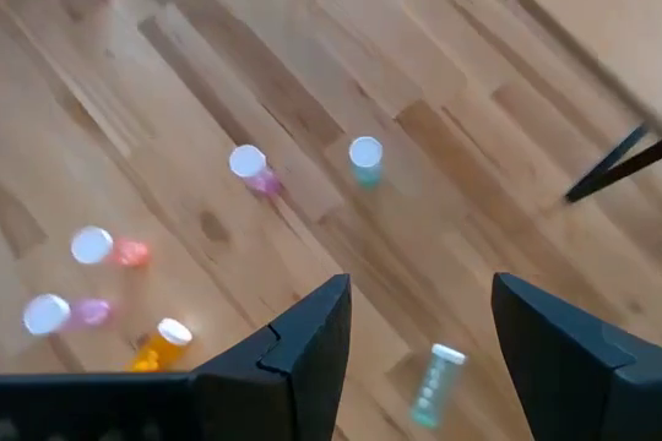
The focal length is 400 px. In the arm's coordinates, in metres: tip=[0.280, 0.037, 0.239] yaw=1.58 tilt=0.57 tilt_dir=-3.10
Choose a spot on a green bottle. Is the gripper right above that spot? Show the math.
Green bottle: pixel (434, 382)
Going straight down, the gripper lands at: (408, 300)
Gap right in the picture ≈ 0.022 m
Gap up in the picture ≈ -0.071 m
Picture right, in the arm's axes = (cos(yaw), sin(yaw)) = (cos(1.58), sin(1.58)) = (-0.009, 1.000)
Picture up, in the arm's axes = (-sin(yaw), cos(yaw)) = (-1.000, -0.009)
Move = gap right × picture right + gap up × picture up = 0.022 × (-0.009, 1.000) + (-0.071) × (-1.000, -0.009) = (0.071, 0.023) m
New position = tip + move = (0.280, 0.037) + (0.071, 0.023) = (0.351, 0.060) m
Distance to move = √(0.071² + 0.023²) = 0.075 m
Lined up (within 0.02 m)? 0.075 ≥ 0.02, so no
